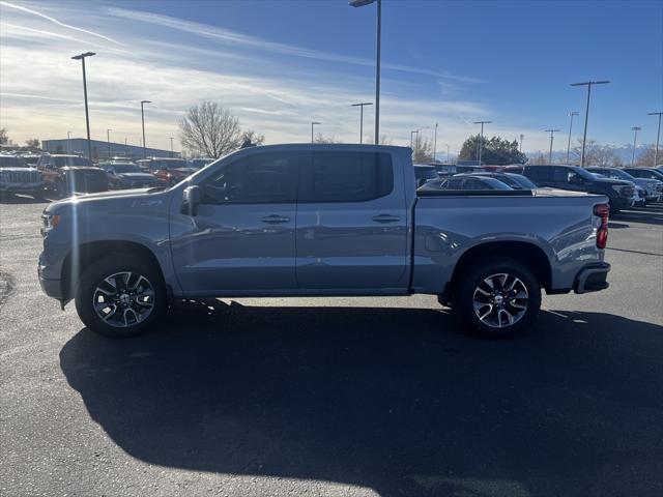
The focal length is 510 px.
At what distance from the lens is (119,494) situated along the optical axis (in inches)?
112

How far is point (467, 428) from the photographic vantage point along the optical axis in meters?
3.56

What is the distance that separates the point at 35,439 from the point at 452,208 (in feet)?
13.3

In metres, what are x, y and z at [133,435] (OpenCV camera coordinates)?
(-1.35, 1.27, 3.48)

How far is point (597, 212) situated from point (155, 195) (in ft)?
15.0

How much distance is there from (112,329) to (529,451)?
4052 millimetres

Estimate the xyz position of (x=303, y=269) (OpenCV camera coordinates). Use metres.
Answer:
(-0.29, 0.22, 5.25)

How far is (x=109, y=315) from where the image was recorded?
5254 millimetres

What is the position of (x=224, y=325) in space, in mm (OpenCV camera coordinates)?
(-1216, 875, 5820)

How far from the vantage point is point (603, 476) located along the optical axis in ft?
9.92

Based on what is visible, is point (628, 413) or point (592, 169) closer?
point (628, 413)

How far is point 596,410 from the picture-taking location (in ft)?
12.6

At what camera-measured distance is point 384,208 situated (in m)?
5.24

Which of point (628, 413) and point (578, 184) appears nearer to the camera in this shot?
point (628, 413)

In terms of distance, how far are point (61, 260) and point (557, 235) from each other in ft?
16.6

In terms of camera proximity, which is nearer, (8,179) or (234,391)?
(234,391)

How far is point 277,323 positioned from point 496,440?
3.07m

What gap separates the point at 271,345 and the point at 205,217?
1.44 meters

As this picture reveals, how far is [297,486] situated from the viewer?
2936 millimetres

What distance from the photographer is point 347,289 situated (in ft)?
17.6

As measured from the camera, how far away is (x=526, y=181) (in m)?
16.8

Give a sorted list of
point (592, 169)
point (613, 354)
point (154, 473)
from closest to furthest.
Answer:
point (154, 473) → point (613, 354) → point (592, 169)

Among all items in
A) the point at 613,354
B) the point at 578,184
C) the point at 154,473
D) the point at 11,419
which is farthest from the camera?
the point at 578,184
